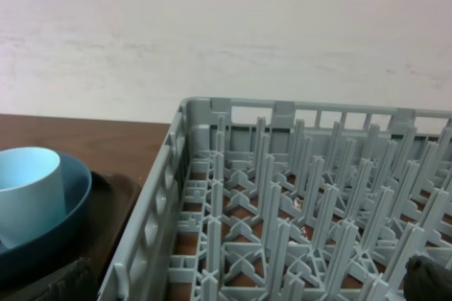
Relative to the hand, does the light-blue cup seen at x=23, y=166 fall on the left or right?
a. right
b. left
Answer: b
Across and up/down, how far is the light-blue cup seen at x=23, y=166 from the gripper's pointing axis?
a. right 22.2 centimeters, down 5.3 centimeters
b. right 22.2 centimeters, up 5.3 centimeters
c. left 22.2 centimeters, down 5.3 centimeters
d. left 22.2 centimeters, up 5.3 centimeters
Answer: c
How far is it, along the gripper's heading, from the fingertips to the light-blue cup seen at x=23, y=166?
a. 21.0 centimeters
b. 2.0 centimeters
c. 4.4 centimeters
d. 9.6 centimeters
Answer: a
